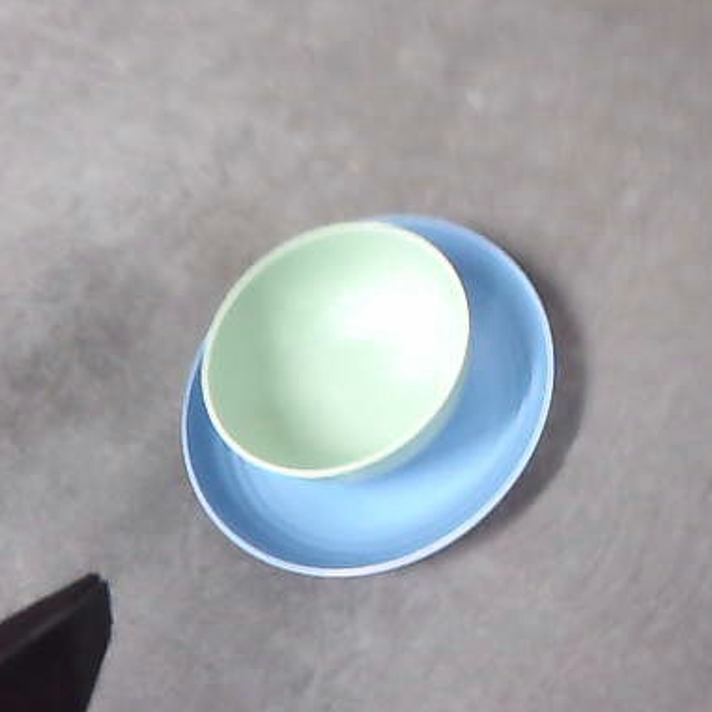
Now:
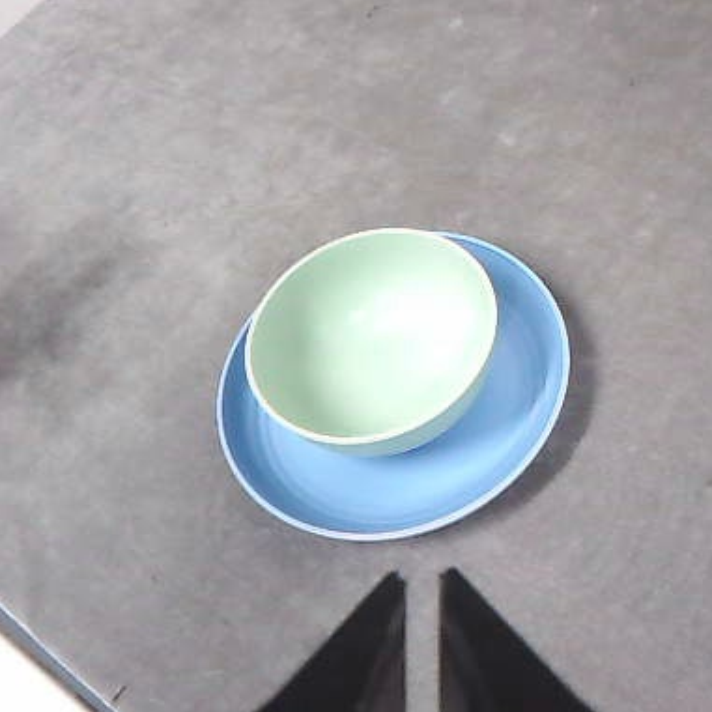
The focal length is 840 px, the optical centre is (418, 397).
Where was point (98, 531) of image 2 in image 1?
[72, 573]
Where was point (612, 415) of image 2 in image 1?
[603, 413]
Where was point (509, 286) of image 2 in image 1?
[484, 276]
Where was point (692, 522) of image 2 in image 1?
[696, 530]
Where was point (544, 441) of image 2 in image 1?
[533, 450]
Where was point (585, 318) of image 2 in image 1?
[571, 303]
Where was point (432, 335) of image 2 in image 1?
[404, 336]
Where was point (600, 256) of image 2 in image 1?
[582, 229]
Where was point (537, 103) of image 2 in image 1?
[504, 54]
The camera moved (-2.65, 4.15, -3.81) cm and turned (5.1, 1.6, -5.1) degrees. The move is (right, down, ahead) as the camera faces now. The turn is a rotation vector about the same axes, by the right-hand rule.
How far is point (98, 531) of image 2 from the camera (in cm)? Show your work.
Same point in image 1: (72, 573)
Lens distortion: small
Corrected for the turn = (72, 573) rotated by (-5.1, -1.6, 5.1) degrees = (18, 621)
Parallax in y = 621 - 531 = 90 px
Pixels from centre = 621 - 397 = 224 px
Depth = (focal length × move down - pixels from centre × move ahead) / parallax = (840 × 4.15 - 224 × (-3.81)) / 90 = (3486 - (-853.44)) / 90 = 4339.44 / 90 = 48.2 cm
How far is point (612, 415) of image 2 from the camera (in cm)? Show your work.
Same point in image 1: (603, 413)
Lens distortion: small
Corrected for the turn = (603, 413) rotated by (-5.1, -1.6, 5.1) degrees = (574, 503)
Parallax in y = 503 - 415 = 88 px
Pixels from centre = 503 - 397 = 106 px
Depth = (focal length × move down - pixels from centre × move ahead) / parallax = (840 × 4.15 - 106 × (-3.81)) / 88 = (3486 - (-403.86)) / 88 = 3889.86 / 88 = 44.2 cm
